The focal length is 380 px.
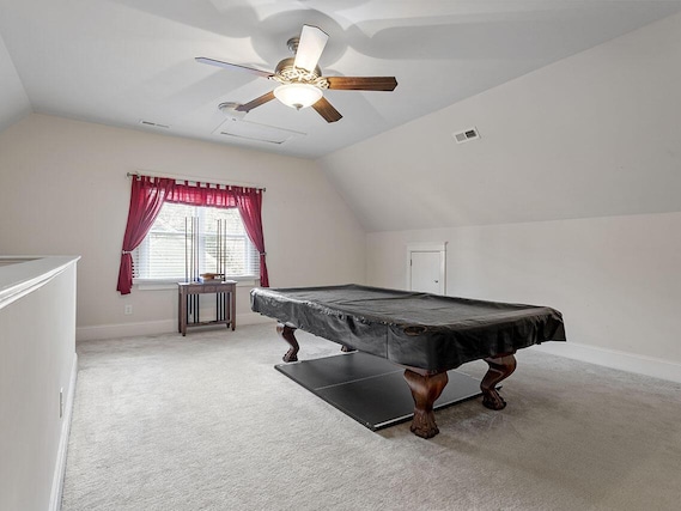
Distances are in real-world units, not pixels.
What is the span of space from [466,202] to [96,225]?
177 inches

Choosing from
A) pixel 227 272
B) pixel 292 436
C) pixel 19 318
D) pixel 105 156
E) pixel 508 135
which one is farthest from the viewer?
pixel 227 272

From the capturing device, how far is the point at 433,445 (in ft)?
6.99

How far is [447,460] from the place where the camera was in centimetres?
198

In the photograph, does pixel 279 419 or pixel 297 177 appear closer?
pixel 279 419

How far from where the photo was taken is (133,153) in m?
4.71

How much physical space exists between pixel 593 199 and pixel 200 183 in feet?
15.0

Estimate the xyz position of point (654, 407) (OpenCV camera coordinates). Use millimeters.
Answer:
(2202, 1068, 2730)

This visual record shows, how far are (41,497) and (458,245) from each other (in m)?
4.89

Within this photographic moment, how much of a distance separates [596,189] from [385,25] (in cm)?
259

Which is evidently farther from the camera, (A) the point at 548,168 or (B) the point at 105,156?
(B) the point at 105,156

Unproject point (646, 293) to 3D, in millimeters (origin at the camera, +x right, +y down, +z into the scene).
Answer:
(2823, 352, 3581)

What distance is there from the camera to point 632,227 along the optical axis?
12.1 feet

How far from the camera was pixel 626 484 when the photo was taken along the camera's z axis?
1808 millimetres

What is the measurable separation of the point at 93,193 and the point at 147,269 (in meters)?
1.09

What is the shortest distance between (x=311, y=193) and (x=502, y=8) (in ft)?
13.5

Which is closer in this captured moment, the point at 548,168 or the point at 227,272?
the point at 548,168

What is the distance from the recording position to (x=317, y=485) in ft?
5.80

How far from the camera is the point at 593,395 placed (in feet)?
9.70

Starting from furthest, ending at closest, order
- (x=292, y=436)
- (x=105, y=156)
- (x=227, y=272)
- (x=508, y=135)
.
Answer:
(x=227, y=272)
(x=105, y=156)
(x=508, y=135)
(x=292, y=436)

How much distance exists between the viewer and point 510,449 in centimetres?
209

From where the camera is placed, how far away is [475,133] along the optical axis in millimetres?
3974

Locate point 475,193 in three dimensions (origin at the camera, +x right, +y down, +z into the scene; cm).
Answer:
(163, -75, 466)
